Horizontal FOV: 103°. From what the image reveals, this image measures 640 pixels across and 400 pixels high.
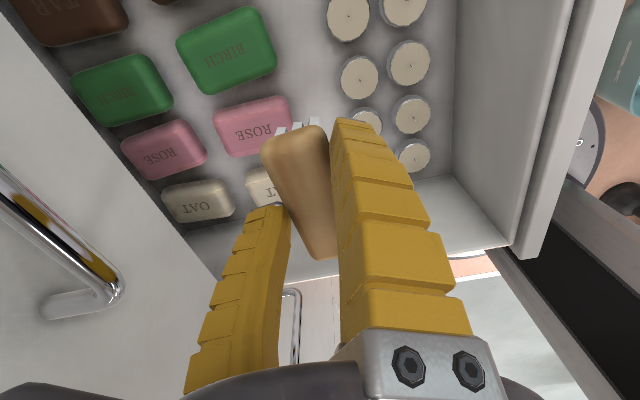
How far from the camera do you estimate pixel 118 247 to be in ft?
0.478

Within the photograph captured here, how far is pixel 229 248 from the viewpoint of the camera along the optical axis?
31.9 cm

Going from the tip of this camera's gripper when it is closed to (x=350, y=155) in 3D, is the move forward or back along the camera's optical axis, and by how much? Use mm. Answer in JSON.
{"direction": "back", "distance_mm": 68}

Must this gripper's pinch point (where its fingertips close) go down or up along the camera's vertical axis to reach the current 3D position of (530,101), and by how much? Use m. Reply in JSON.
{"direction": "up", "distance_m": 0.063}

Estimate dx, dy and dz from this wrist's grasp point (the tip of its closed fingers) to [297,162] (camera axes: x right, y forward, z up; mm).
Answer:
(-16, -21, 19)

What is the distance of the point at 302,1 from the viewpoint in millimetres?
221

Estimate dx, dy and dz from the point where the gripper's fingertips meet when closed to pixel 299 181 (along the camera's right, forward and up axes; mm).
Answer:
(-16, -14, 10)

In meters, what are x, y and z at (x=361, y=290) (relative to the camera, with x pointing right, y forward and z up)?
(0.008, 0.047, -0.016)

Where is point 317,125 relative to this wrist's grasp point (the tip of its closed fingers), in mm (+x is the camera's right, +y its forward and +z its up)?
(-7, -8, 40)

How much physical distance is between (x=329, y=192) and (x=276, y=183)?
2.7 cm

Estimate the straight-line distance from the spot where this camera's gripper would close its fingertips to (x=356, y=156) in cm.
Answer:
7.0

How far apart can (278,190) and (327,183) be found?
0.026m

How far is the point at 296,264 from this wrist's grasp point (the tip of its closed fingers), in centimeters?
14.7

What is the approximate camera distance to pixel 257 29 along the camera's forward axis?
0.694 feet

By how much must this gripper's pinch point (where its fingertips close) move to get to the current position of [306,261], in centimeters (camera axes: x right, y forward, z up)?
(-2.0, 12.8, -6.3)

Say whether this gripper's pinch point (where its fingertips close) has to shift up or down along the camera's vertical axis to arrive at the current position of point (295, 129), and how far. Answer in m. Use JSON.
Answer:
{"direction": "up", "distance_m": 0.035}

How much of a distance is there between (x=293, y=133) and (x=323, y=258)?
8.0 cm

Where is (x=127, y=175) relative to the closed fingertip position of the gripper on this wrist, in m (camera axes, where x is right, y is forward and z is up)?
(-0.127, 0.021, 0.016)

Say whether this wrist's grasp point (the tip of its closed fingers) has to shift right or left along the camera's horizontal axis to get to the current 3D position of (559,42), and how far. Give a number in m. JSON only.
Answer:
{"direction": "right", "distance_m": 0.121}

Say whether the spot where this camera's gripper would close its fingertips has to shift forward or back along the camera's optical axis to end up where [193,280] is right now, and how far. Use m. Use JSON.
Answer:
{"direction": "forward", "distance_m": 0.059}
